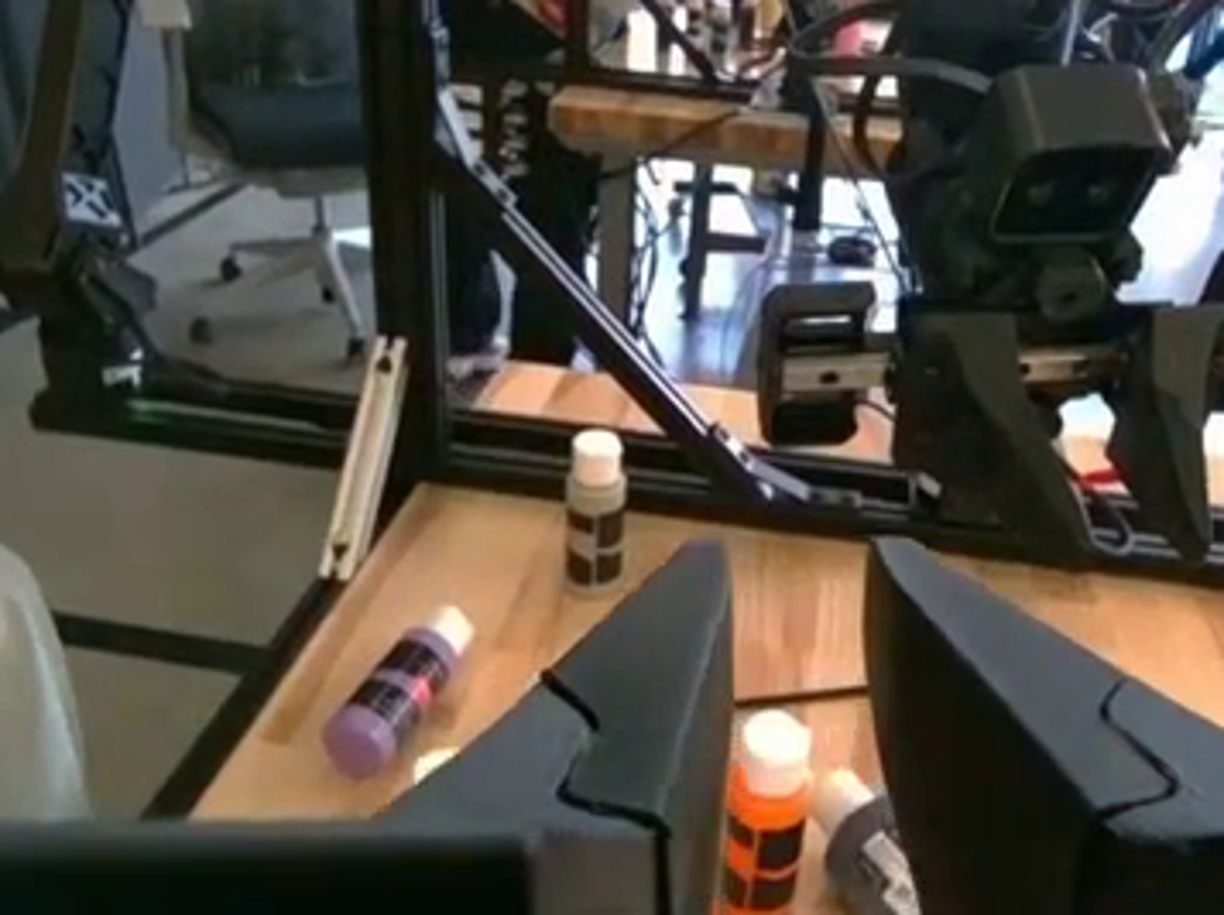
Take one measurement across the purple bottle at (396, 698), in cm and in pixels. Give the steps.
Real size ≈ 9.7 cm
Endpoints: (337, 766), (464, 622)
Apparent size = √((464 - 337)² + (766 - 622)²) = 192 px
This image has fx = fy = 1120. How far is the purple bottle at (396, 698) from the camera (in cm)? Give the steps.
Distance = focal length · real size / apparent size = 1120 · 9.7 / 192 = 56.6 cm
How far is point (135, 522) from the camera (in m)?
2.02
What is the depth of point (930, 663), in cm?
8.6
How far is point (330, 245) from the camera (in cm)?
287.0
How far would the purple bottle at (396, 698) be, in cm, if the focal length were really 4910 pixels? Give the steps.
Distance = focal length · real size / apparent size = 4910 · 9.7 / 192 = 248.1 cm
